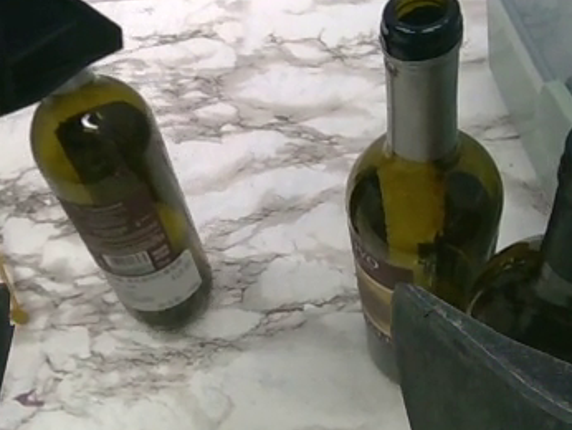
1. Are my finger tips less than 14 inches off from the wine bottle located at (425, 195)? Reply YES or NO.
YES
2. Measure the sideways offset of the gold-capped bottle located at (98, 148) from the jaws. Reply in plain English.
2.4 inches to the left, approximately.
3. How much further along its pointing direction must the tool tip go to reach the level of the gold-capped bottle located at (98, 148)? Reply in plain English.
About 6.7 inches, forward only.
